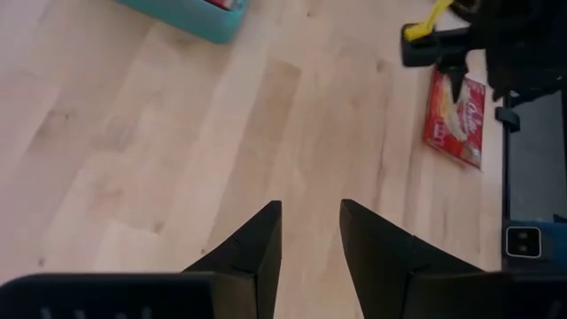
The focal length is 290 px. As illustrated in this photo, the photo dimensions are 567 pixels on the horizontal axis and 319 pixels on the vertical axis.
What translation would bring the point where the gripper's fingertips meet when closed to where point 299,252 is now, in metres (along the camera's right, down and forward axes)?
(0.006, 0.084, 0.218)

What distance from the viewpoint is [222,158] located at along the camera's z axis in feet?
1.06

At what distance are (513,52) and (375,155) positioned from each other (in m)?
0.20

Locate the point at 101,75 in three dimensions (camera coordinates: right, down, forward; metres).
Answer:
(-0.196, -0.092, 0.303)

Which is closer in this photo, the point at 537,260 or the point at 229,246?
the point at 229,246

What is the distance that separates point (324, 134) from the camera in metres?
0.38

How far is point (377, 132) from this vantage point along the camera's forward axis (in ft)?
1.32

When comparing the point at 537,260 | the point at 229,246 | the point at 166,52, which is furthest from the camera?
the point at 537,260

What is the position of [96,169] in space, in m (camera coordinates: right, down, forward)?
(-0.187, 0.007, 0.281)

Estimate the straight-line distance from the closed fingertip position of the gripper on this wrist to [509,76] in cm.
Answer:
23.0

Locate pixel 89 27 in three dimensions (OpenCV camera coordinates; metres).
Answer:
(-0.215, -0.148, 0.310)

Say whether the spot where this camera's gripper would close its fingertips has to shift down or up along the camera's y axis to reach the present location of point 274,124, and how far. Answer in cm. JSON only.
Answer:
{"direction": "up", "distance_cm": 6.6}

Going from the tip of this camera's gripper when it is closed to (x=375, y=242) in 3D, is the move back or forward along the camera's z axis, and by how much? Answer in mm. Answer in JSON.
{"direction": "back", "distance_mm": 39}

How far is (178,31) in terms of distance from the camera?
342mm

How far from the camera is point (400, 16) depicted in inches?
18.65

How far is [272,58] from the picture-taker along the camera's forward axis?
0.38 m

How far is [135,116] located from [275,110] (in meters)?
0.16

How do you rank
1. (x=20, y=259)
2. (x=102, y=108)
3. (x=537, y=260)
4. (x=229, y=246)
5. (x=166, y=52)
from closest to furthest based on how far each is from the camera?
(x=229, y=246) < (x=20, y=259) < (x=102, y=108) < (x=166, y=52) < (x=537, y=260)

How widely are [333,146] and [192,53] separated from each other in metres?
0.21

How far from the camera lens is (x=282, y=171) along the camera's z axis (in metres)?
0.34

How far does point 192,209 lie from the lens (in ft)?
0.99

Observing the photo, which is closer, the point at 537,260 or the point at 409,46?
the point at 409,46

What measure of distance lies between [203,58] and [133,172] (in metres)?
0.16

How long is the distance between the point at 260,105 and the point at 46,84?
220mm

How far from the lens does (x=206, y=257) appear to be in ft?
0.20

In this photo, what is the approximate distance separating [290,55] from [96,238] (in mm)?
308
